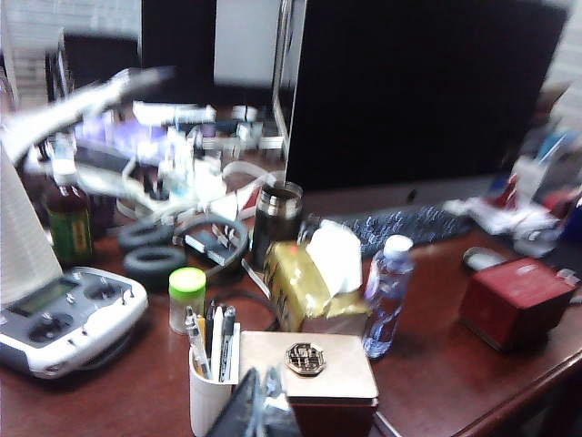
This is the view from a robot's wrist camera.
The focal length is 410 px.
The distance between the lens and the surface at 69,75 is 265.3 cm.
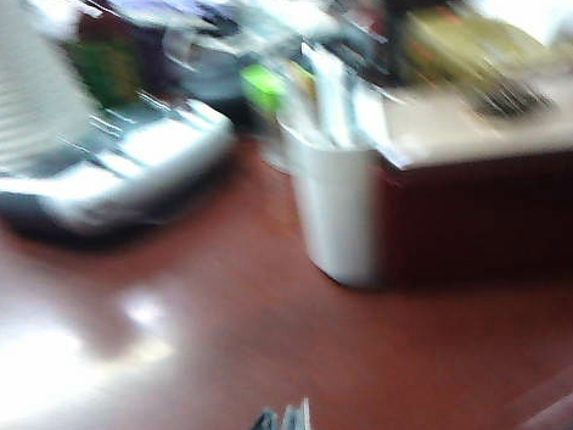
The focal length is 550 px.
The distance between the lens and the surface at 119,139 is 45.4 cm.
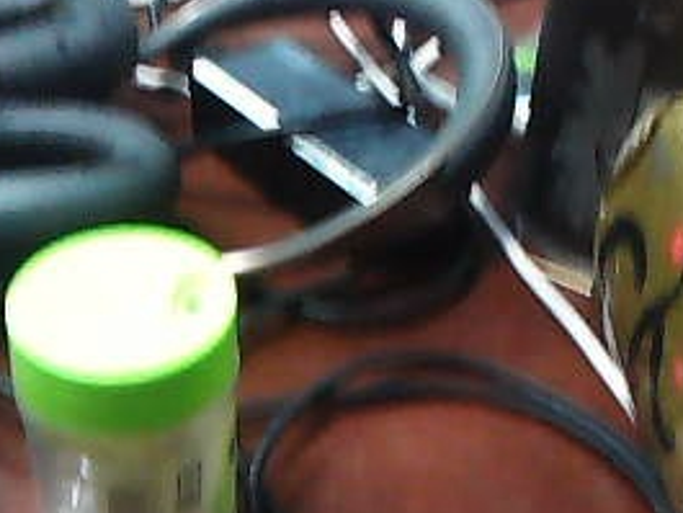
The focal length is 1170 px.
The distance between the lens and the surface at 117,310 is 25.6 cm.
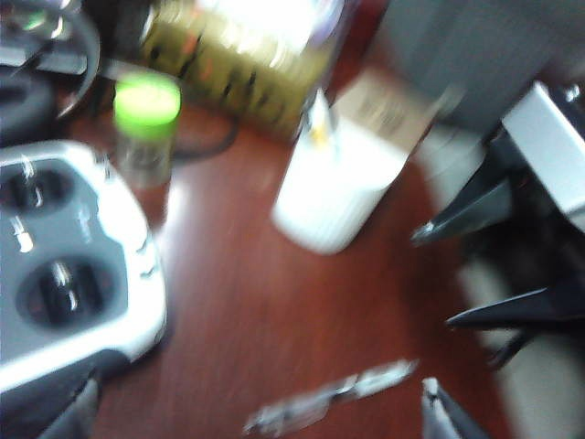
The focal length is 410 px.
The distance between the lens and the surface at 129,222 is 28.0 cm.
